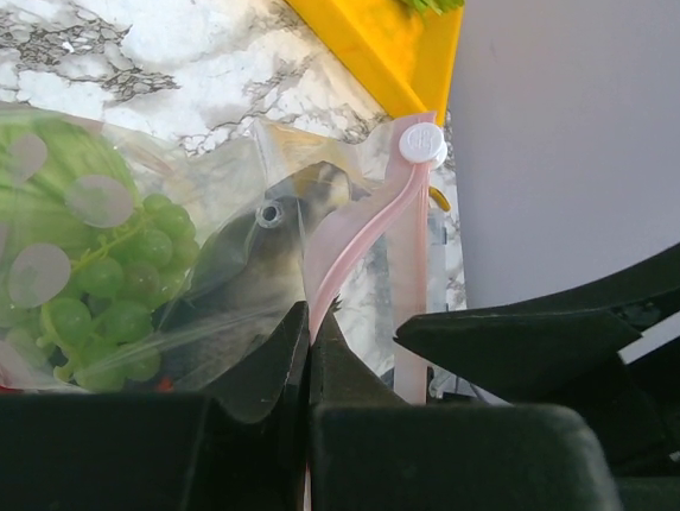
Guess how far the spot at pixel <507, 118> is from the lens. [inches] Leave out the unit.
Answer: 31.7
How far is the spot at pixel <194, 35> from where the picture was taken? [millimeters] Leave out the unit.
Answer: 418
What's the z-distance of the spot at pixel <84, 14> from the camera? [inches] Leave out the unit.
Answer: 13.5
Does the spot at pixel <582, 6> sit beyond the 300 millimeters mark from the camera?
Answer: Yes
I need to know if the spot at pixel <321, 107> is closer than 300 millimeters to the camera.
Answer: No
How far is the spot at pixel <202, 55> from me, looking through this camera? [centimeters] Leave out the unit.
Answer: 42.5
